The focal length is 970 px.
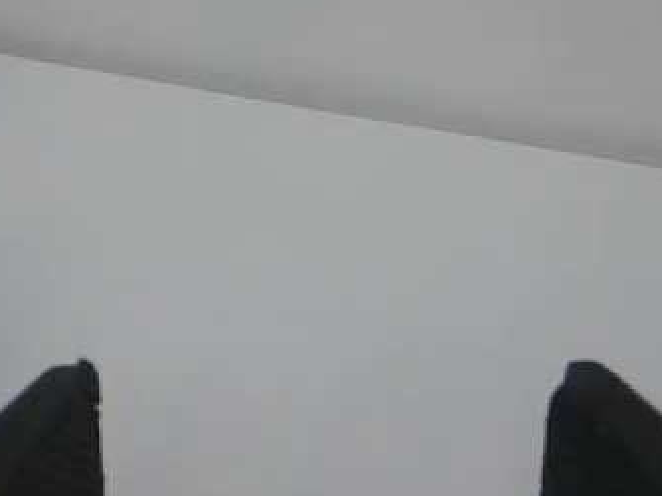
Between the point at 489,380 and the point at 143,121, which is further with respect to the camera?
the point at 143,121

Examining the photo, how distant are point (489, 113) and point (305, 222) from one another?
0.14 m

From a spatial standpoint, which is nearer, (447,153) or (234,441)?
(234,441)

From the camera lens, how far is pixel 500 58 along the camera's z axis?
1.662ft

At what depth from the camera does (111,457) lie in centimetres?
32.9

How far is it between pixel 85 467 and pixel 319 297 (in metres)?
0.29

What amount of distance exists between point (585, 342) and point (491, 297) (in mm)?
42

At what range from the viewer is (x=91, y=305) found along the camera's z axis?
15.41 inches

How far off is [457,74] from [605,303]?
169 mm

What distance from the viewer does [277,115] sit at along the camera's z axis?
1.709ft

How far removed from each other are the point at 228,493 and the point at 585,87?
0.30 m

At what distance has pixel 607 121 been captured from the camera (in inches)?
20.19

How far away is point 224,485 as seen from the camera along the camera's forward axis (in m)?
0.32

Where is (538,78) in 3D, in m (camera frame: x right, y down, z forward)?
(0.109, -0.090, 0.507)

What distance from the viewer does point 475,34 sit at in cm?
50.2

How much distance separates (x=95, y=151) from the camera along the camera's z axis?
485 mm

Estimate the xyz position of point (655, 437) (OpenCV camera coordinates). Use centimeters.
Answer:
(3.2, 1.8, 9.6)

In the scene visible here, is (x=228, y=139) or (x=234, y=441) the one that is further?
(x=228, y=139)

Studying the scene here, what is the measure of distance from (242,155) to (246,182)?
2.5 centimetres

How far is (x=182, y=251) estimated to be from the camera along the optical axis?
0.42 meters

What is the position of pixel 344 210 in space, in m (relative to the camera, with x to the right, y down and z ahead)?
(0.006, -0.018, 0.451)
